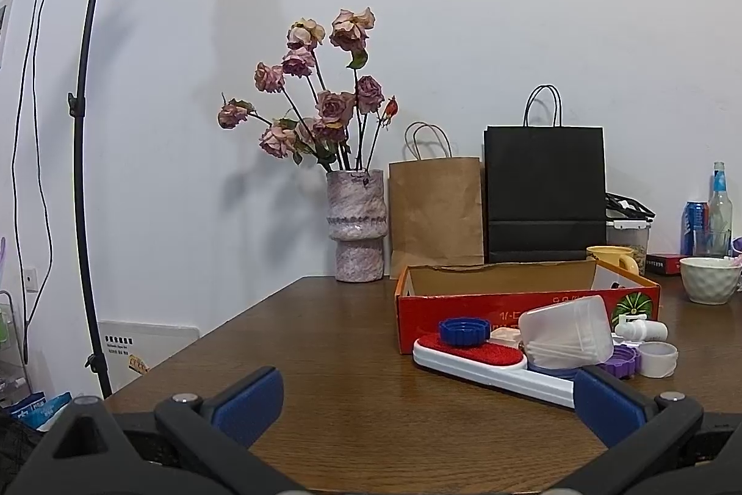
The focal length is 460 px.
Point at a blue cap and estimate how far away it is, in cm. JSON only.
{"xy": [464, 331], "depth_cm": 45.2}
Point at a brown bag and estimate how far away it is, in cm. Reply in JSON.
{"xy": [435, 211], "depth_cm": 97.5}
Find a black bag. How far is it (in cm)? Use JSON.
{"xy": [545, 193], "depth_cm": 90.8}
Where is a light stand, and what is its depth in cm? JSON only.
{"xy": [79, 148], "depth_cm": 73.9}
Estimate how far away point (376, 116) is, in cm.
101.6
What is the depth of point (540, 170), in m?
0.90
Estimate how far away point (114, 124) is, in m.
1.07
